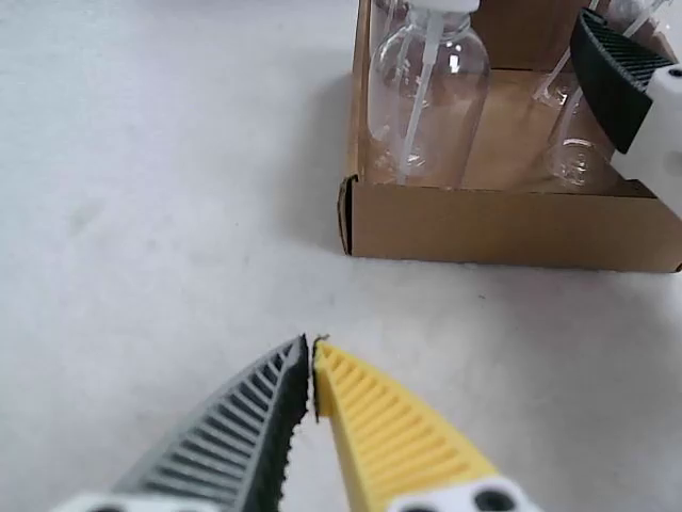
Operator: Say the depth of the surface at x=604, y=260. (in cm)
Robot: 22.2
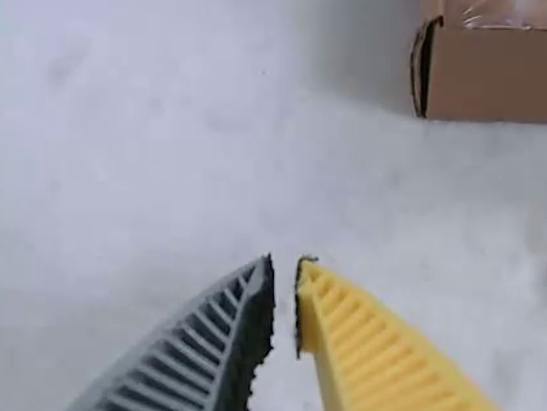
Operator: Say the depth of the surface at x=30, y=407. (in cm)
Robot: 18.1
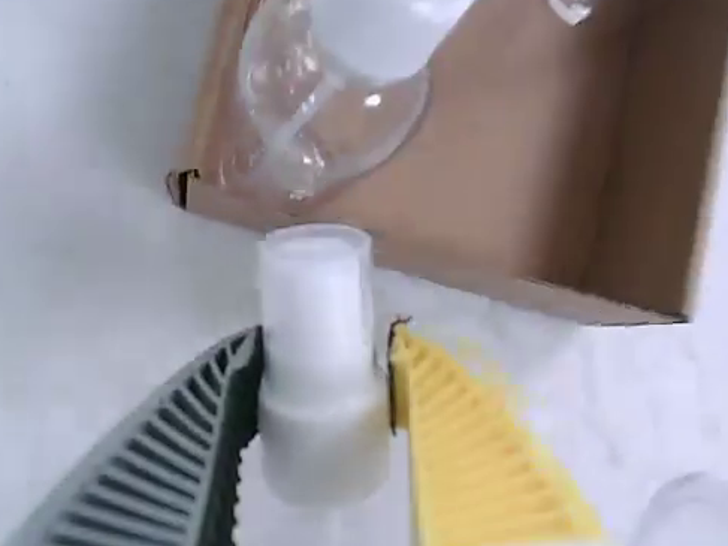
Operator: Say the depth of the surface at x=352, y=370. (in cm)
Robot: 12.0
